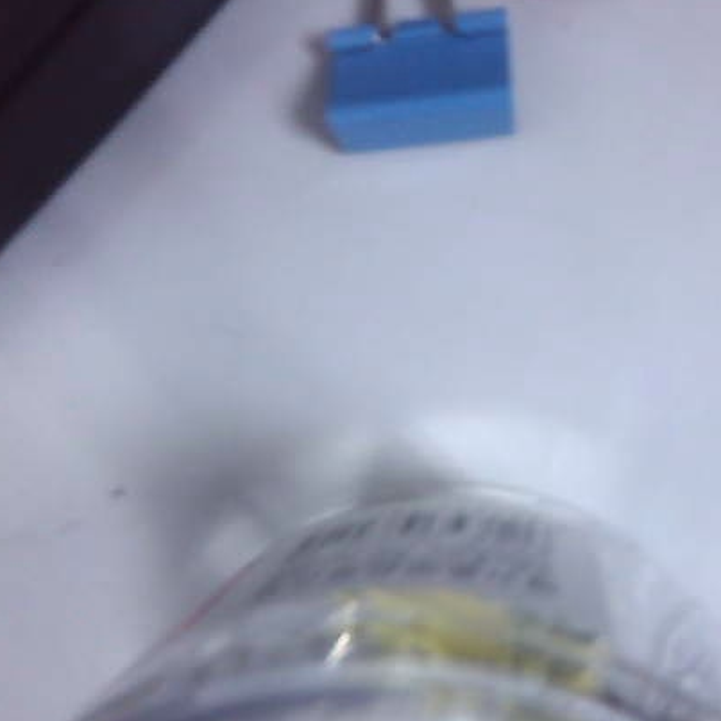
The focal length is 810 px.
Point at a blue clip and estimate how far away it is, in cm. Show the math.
Position in the image: (424, 83)
Edges: (332, 91), (508, 71)
Apparent size = sqrt((508 - 332)^2 + (91 - 71)^2) = 177 px
Real size: about 2.4 cm
Distance = focal length * real size / apparent size = 810 * 2.4 / 177 = 11.0 cm
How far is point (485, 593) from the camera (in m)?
0.10
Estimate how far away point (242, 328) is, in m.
0.12
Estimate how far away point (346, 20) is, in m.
0.12
